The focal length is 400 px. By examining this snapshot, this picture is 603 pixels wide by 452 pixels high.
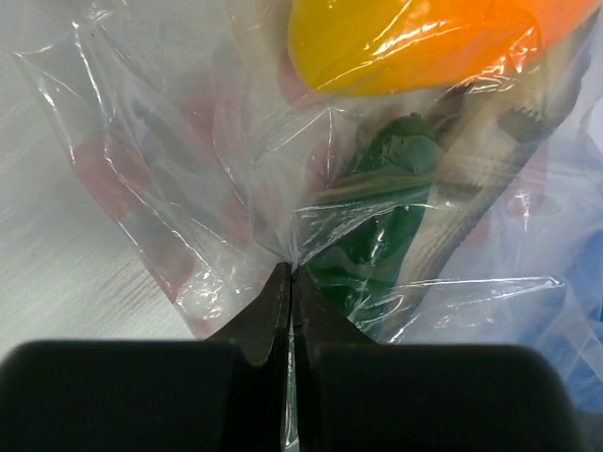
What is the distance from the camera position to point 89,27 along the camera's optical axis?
10.7 centimetres

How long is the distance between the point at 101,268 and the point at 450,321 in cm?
18.7

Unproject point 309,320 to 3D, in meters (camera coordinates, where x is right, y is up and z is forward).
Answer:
(0.002, -0.022, 0.092)

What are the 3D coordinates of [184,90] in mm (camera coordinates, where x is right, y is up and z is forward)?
(-38, 44, 129)

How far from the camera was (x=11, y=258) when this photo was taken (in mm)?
115

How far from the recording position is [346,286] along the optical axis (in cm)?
17.8

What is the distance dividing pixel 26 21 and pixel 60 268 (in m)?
0.070

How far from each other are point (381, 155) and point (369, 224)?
0.097 feet

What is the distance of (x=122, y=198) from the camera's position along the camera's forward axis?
5.07 inches

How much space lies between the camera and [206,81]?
13.0cm

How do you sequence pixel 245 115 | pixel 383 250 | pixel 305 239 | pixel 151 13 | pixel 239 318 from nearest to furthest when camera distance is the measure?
pixel 239 318
pixel 151 13
pixel 245 115
pixel 305 239
pixel 383 250

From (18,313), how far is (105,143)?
0.060 metres

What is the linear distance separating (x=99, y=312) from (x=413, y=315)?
151 millimetres

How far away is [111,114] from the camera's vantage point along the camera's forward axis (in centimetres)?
12.0

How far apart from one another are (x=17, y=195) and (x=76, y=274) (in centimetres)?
3.1

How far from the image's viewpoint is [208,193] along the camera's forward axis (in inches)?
5.62

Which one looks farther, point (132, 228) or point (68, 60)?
point (132, 228)

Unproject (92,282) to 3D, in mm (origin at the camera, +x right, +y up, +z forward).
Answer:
(-70, -19, 132)

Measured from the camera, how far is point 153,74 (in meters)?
0.122

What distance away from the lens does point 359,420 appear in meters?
0.030

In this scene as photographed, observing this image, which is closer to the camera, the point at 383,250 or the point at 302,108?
the point at 302,108

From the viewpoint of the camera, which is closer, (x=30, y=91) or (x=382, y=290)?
(x=30, y=91)

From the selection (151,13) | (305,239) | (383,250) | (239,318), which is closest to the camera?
(239,318)
